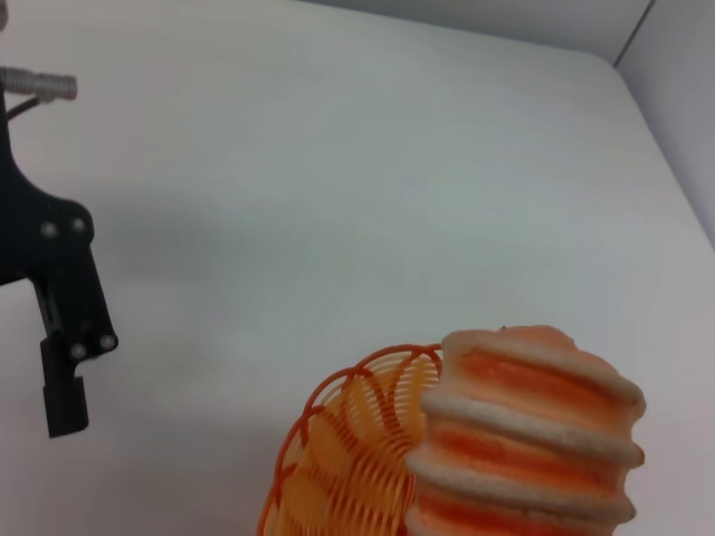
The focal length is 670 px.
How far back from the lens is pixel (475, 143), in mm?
I'd say 523 mm.
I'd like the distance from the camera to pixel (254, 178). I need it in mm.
443 mm or so.
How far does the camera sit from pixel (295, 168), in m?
That's 0.458 m.
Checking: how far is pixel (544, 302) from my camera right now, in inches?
Its depth is about 17.0 in.
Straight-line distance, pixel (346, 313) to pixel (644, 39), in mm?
I'd say 430 mm.
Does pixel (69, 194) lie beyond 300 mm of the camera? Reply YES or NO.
YES.
